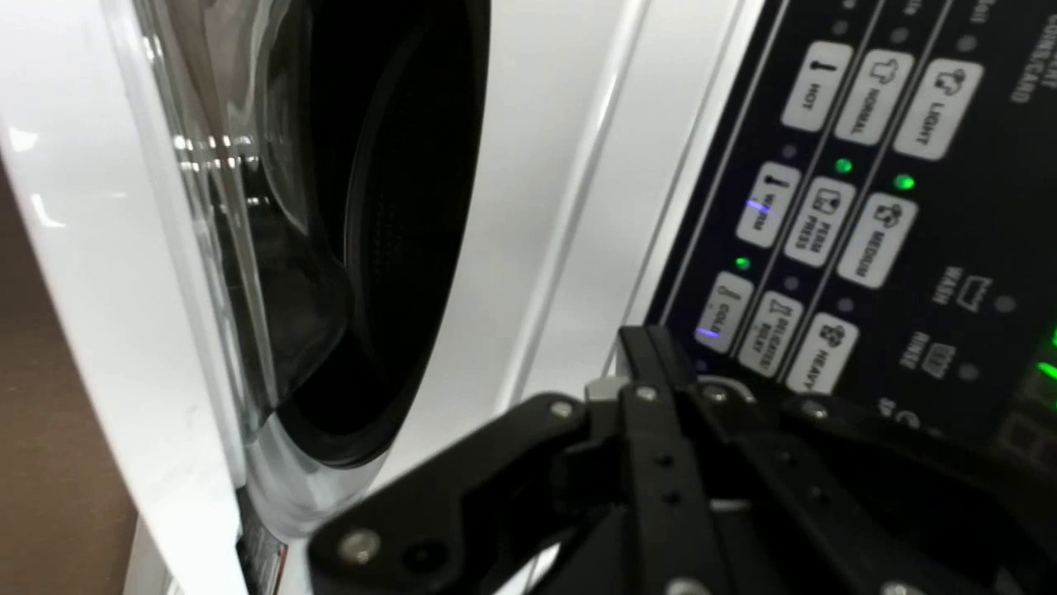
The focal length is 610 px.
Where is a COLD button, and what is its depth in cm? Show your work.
Location: (724, 311)
Edges: (708, 346), (737, 277)
Span in the image = √((737 − 708)² + (346 − 277)²) = 75 px
Real span ≈ 2.3 cm
Depth = focal length × real span / span in the image = 610 × 2.3 / 75 = 18.7 cm
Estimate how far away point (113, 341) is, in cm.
22.4
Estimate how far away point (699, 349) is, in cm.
19.1
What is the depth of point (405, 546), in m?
0.086
